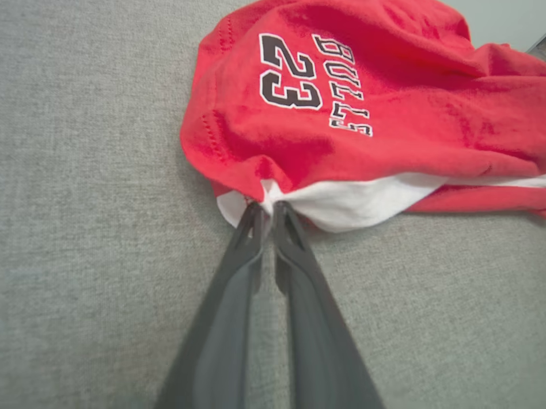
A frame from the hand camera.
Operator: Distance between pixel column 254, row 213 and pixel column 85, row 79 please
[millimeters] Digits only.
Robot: 102
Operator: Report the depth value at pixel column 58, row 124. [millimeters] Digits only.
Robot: 106
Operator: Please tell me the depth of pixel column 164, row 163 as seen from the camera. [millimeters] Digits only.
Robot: 116
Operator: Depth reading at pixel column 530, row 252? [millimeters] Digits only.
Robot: 193
